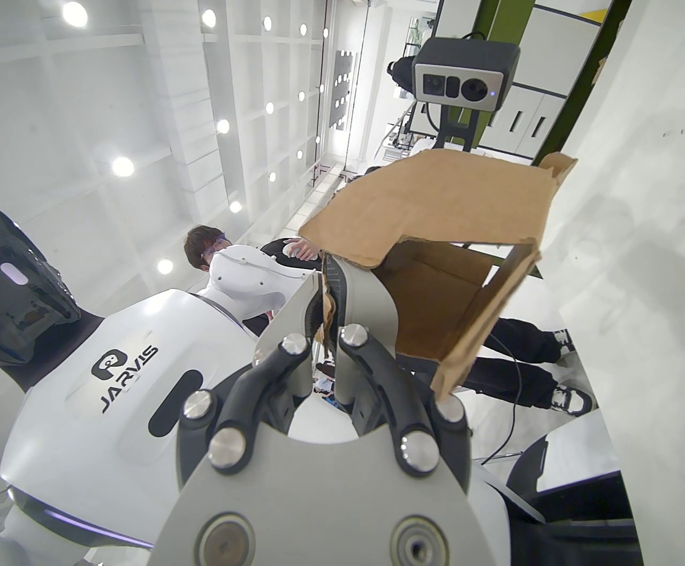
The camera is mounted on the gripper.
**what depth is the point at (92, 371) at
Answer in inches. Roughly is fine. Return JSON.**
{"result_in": 10}

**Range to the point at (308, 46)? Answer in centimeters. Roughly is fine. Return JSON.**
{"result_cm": 616}

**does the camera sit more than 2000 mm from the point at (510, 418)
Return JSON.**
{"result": false}

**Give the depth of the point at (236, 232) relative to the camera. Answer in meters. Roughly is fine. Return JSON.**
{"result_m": 6.03}

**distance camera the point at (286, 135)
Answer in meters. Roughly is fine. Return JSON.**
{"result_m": 6.58}

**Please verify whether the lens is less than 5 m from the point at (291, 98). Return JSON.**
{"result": false}

